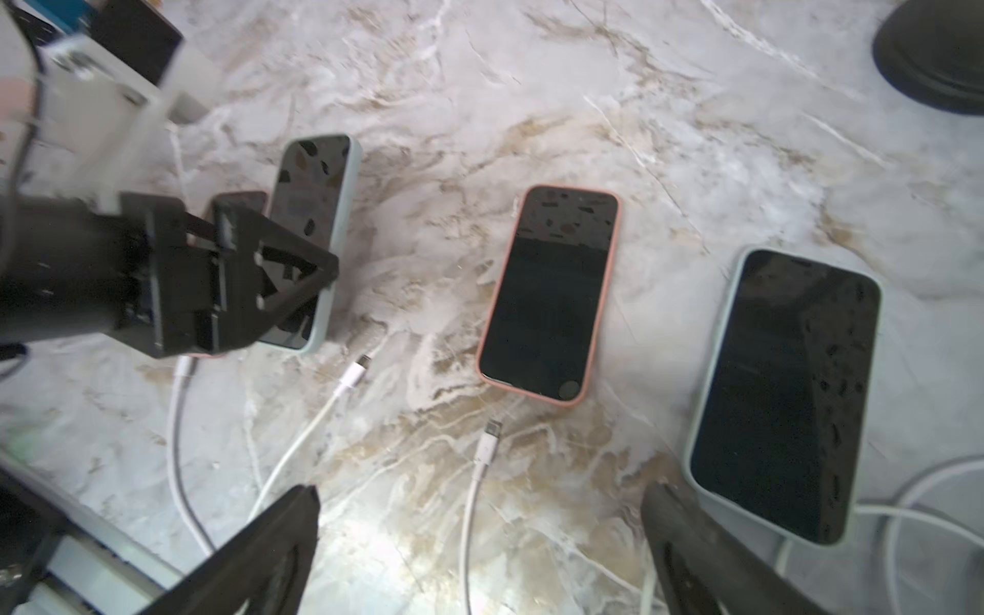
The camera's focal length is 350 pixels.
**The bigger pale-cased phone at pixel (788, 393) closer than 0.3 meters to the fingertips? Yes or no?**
Yes

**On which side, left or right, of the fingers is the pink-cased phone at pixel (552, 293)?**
Right, as far as I can tell.

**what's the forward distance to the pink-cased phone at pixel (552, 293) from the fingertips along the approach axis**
Estimated 15.5 centimeters.

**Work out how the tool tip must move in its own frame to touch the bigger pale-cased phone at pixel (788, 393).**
Go 16.7 centimeters right, 3.8 centimeters down and 8.9 centimeters forward.

